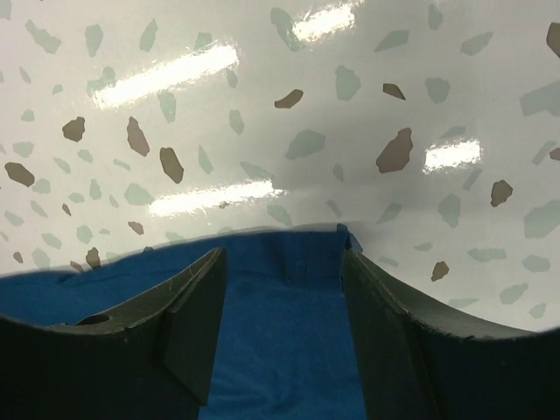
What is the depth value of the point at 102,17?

It's about 158 millimetres away.

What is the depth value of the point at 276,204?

It's about 182 millimetres away.

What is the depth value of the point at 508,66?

It's about 129 millimetres away.

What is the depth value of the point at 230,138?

It's about 171 millimetres away.

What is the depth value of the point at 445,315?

It's about 77 millimetres away.

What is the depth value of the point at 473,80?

It's about 134 millimetres away.

